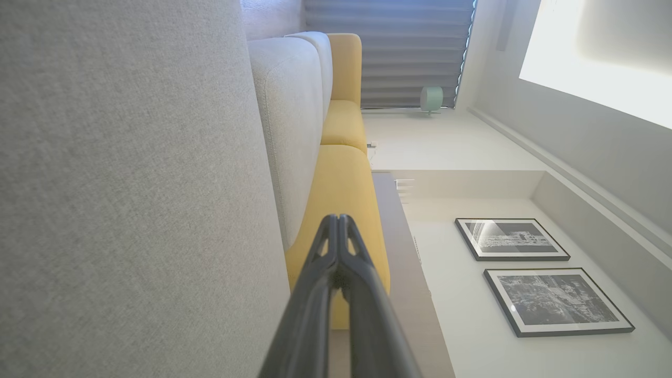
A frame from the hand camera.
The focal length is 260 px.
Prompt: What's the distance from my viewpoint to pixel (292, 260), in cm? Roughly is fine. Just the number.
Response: 86

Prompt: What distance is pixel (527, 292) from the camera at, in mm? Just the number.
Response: 1435

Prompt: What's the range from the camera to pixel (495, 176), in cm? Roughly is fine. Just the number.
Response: 216

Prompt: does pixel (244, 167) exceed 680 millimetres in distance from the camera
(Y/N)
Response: N.

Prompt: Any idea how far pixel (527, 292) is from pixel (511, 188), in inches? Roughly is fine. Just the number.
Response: 43

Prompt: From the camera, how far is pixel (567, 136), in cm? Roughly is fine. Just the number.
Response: 215

